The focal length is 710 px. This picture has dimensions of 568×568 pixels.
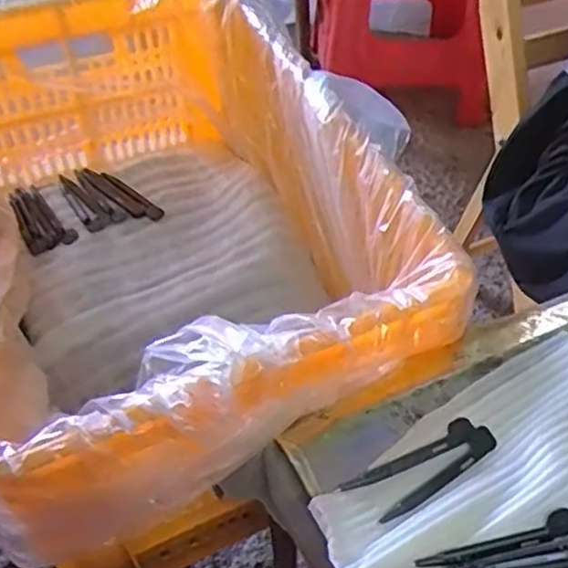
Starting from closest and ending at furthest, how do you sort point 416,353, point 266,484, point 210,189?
1. point 266,484
2. point 416,353
3. point 210,189

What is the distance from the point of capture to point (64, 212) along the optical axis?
0.759 metres

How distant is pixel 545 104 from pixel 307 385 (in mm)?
538

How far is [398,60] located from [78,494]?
1204 mm

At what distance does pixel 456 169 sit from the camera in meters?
1.411

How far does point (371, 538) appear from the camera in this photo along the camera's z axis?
0.383 metres

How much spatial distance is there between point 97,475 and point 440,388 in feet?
0.738

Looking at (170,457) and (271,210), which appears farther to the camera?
(271,210)

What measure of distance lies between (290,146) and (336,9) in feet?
2.396

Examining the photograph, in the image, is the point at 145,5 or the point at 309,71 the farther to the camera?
the point at 145,5

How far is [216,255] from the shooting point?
0.714 meters

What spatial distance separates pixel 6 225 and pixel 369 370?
0.328 meters

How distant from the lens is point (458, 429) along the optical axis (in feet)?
1.444

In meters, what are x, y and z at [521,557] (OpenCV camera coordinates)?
(0.133, 0.152, 0.369)

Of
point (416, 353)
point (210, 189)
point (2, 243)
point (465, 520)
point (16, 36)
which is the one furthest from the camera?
point (210, 189)

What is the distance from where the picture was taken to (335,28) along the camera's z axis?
1346 mm

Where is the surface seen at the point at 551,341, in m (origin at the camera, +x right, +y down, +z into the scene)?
(0.191, 0.041, 0.493)

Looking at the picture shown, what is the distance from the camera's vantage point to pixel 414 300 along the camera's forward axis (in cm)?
47.5

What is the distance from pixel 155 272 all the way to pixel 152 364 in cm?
24.9

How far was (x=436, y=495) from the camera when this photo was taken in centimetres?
40.6

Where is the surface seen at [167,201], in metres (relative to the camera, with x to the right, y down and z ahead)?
(-0.122, -0.084, 0.786)

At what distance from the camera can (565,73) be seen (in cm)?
83.5

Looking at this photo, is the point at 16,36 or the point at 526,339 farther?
the point at 16,36
